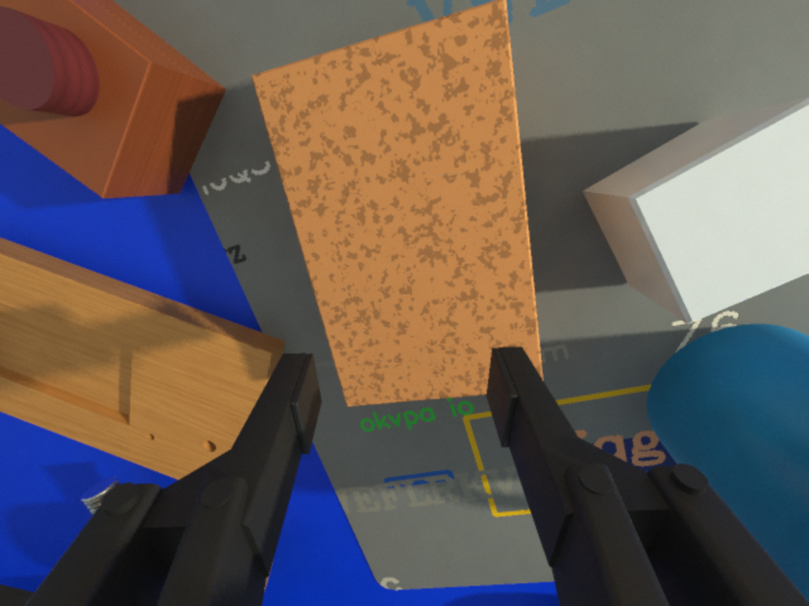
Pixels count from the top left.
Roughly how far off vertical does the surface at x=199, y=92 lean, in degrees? 0
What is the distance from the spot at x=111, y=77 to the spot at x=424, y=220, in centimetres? 11.8
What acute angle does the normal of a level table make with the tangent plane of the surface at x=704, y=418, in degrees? 0
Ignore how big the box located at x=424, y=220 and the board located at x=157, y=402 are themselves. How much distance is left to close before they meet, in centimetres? 4.5
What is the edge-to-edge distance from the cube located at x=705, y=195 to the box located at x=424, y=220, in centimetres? 2.9
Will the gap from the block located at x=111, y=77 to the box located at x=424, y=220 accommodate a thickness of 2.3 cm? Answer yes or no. Yes.
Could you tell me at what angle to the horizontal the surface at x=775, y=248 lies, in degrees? 0
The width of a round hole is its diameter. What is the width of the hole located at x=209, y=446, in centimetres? 0.8
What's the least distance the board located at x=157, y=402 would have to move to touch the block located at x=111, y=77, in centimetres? 5.9
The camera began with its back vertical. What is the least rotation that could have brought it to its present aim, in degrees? 69
